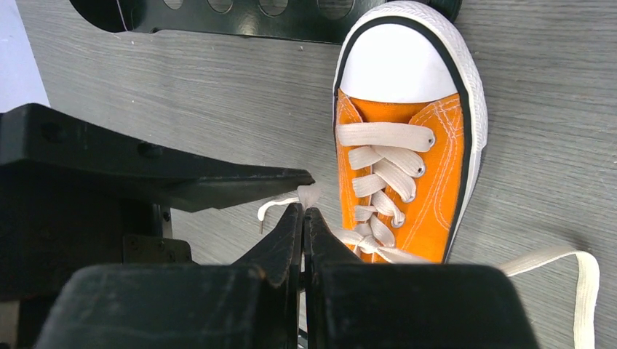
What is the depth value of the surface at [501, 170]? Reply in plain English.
The distance between the camera and the surface at [501, 170] comes out to 0.189 metres.
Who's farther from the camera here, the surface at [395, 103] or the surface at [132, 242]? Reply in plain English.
Ranking the surface at [395, 103] and the surface at [132, 242] by depth, the farther comes out as the surface at [395, 103].
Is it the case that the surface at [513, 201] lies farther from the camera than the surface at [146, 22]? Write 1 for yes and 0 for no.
0
